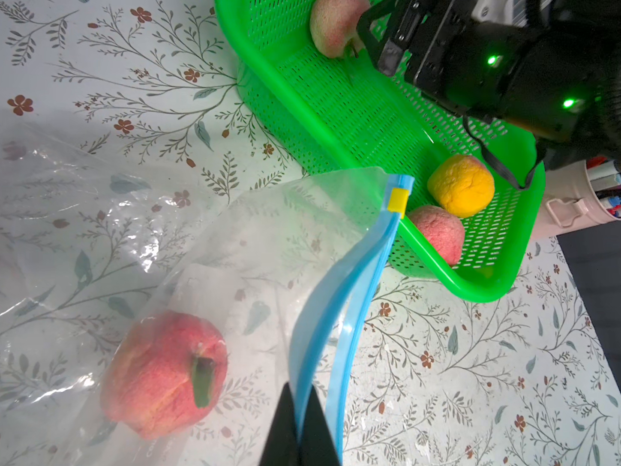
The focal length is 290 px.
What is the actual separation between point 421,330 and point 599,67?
26.9 cm

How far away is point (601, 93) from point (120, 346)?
1.114ft

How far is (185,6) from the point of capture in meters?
0.32

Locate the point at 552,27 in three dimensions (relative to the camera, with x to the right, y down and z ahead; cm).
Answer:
(14.0, -11.2, 17.2)

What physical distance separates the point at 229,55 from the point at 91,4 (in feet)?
0.44

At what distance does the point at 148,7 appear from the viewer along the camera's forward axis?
301 millimetres

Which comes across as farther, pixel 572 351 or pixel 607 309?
pixel 607 309

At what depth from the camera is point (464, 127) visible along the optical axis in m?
0.39

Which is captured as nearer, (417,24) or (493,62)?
(493,62)

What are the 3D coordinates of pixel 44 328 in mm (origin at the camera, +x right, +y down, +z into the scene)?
(-194, 65, 203)

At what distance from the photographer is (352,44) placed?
342 mm

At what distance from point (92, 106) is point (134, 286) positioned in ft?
0.52

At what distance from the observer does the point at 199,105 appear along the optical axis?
298 millimetres

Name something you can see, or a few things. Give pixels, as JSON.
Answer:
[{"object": "red peach", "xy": [164, 374]}, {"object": "clear zip-top bag", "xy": [260, 263]}, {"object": "yellow slider", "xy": [398, 199]}]

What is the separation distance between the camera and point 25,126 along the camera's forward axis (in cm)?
22.9

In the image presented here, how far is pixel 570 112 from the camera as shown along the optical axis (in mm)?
170

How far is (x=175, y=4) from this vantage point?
316 mm

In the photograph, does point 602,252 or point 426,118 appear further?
point 602,252
